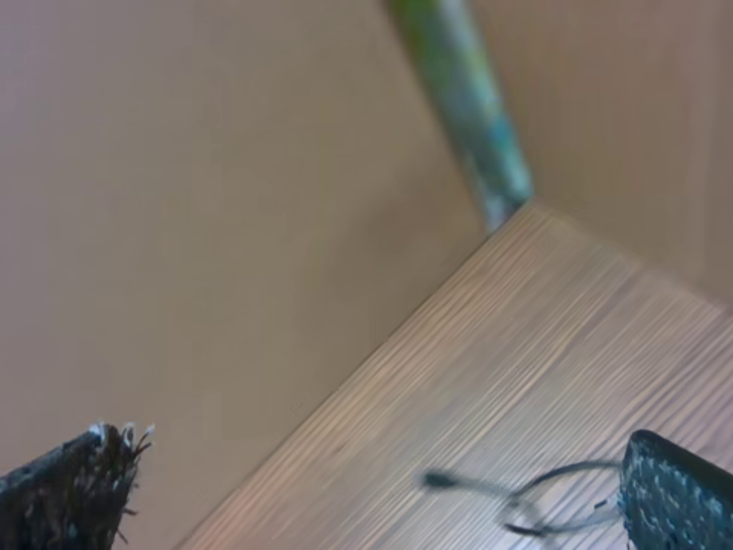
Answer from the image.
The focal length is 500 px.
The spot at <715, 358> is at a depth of 43.6 centimetres.
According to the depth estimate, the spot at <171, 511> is 57.7 centimetres from the camera.
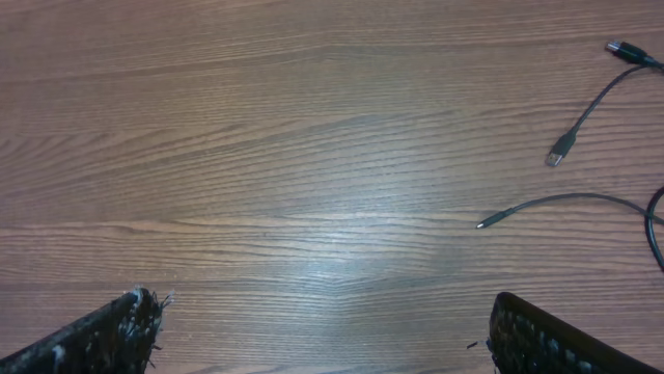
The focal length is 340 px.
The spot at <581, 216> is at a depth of 36.7 centimetres.
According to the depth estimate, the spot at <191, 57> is 46.4 centimetres from the camera.
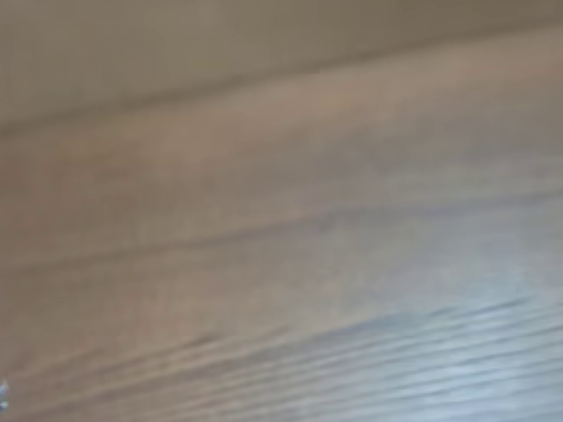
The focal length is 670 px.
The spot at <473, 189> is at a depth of 57.4 centimetres.
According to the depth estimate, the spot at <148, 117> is 70.7 centimetres from the camera.
